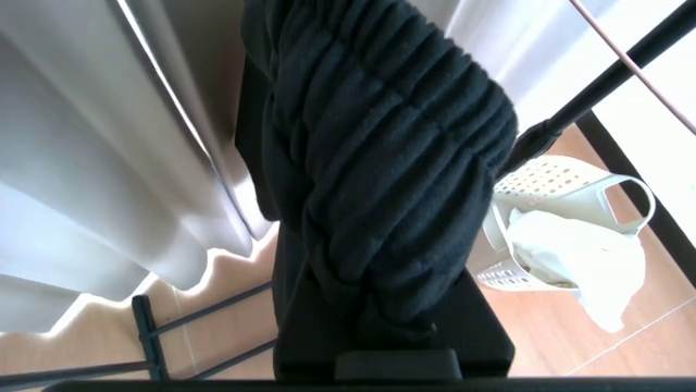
How far are the point at (626, 211) and the point at (583, 318) from each other, in cm? Answer in JSON.
Answer:
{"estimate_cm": 50.3}
How far are the point at (23, 118) and the point at (554, 106) from each other, in cm? Answer in JSON.
Answer:
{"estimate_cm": 134.8}
How far are the point at (673, 223) and the point at (682, 101) from each other, in cm? Answer in JSON.
Answer:
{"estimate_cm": 44.8}
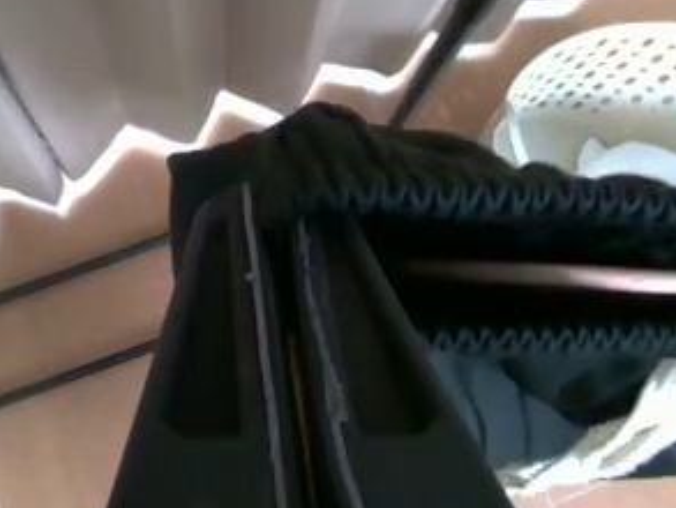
How far are the point at (194, 3) and the point at (118, 331) from each other, in cm? Answer in JSON.
Answer:
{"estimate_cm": 57.3}
How far are the point at (402, 28) and the point at (70, 481) from each other, in cm? Answer in JSON.
Answer:
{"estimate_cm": 90.8}
How far are the point at (261, 70) and the point at (123, 183) from each other, in cm? Answer in JSON.
Answer:
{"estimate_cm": 32.9}
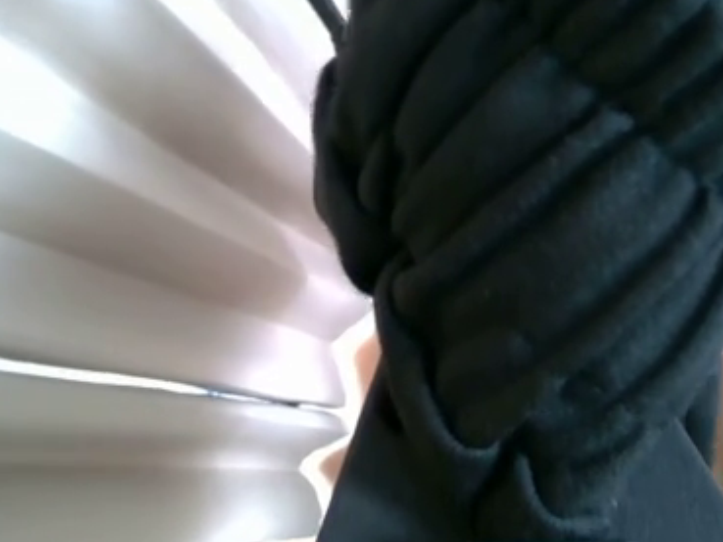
How far are the point at (353, 366) and the point at (236, 222) from each other, in cm? Answer in JSON.
Answer:
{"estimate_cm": 53.6}
How far are the point at (200, 501) and the point at (326, 443) from each other, in cm? Answer in JSON.
Answer:
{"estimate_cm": 35.4}
How far are the point at (100, 110) and the point at (122, 40) from each other, in cm? Answer in JSON.
Answer:
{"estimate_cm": 8.1}
